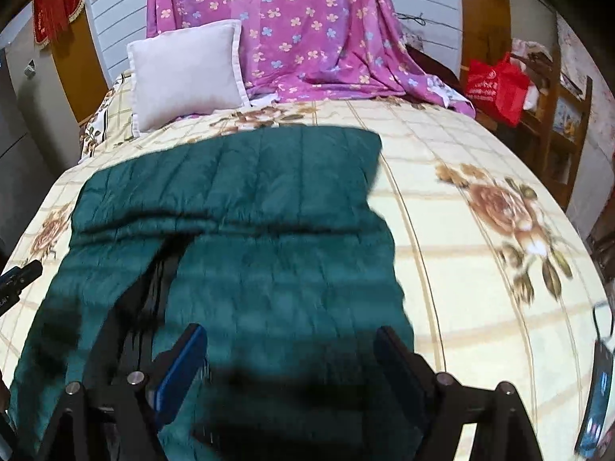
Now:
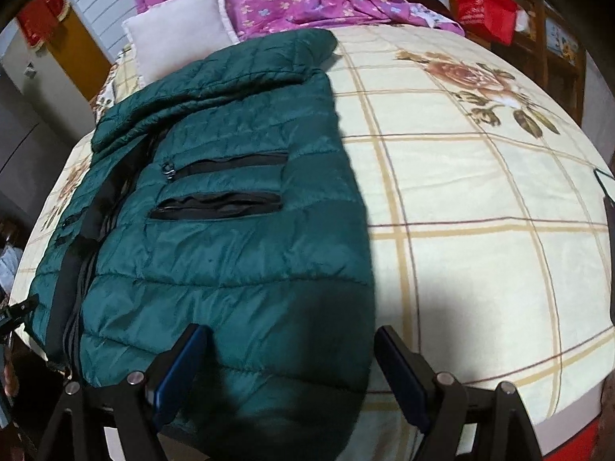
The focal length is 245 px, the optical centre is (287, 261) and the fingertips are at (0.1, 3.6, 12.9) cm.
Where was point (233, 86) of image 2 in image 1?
[273, 223]
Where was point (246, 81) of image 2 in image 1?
[293, 222]
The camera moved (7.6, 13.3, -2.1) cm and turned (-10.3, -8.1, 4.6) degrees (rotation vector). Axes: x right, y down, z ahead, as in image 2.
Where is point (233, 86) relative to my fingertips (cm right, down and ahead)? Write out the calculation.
In image 1: (273, 223)
Lens distortion: too large to triangulate
Depth by eye ≈ 22.6 cm
Right of the camera ≈ -6.3 cm
Down from the camera ≈ -20.4 cm
Offset = (right, down, depth) - fingertips = (-6.3, -20.4, 22.6) - (0.1, 3.6, 12.9) = (-6.4, -24.0, 9.7) cm
Between the fingers? no
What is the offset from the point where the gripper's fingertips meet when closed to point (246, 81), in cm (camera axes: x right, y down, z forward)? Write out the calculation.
In image 1: (293, 222)
Lens distortion: too large to triangulate
Depth by eye ≈ 22.0 cm
Right of the camera ≈ -4.7 cm
Down from the camera ≈ -20.6 cm
Offset = (right, down, depth) - fingertips = (-4.7, -20.6, 22.0) - (0.1, 3.6, 12.9) = (-4.8, -24.2, 9.1) cm
Between the fingers? no
